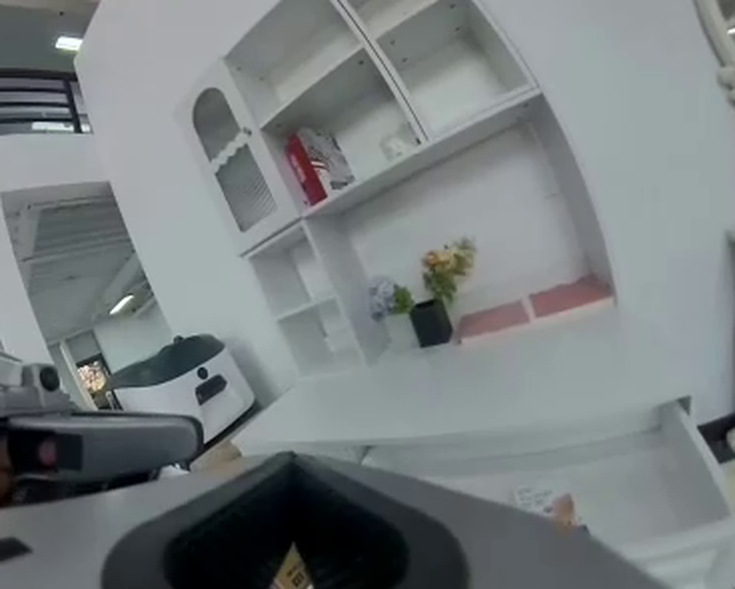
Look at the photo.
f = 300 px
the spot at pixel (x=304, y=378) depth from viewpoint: 106.3 cm.
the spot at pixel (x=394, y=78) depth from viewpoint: 69.0 cm.
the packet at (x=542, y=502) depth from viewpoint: 41.1 cm.
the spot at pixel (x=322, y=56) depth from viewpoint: 94.4 cm.
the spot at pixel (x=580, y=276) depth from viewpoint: 87.3 cm.
